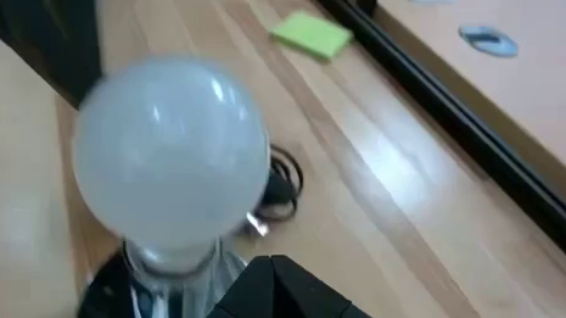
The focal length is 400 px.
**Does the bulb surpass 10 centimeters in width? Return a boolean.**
False

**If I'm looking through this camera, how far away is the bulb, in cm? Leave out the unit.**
11.6

